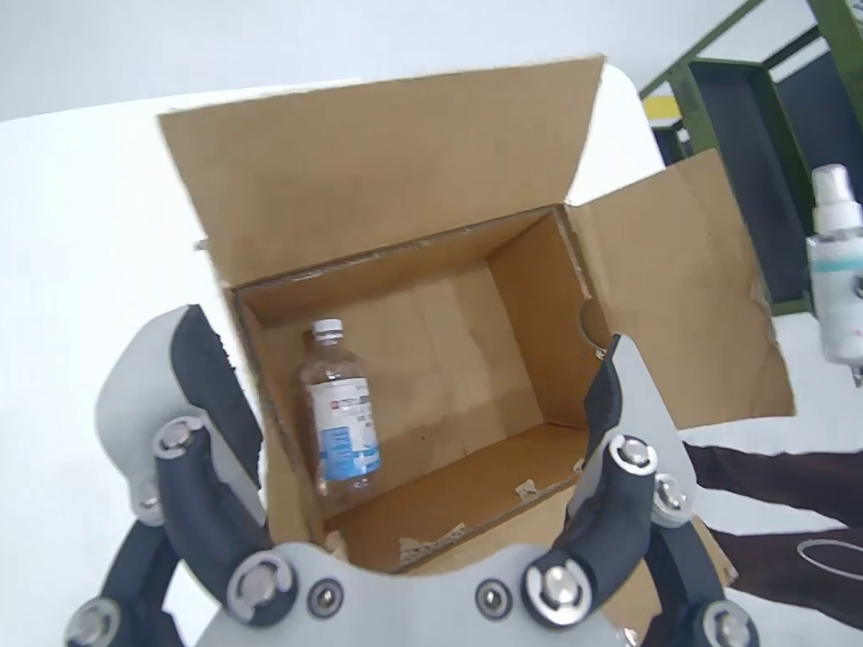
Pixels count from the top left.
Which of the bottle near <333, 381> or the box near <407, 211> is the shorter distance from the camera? The box.
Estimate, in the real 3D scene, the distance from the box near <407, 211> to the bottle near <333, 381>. ~7.1 inches.
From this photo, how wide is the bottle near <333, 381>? ~2.4 inches.
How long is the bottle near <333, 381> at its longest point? ~7.8 inches.
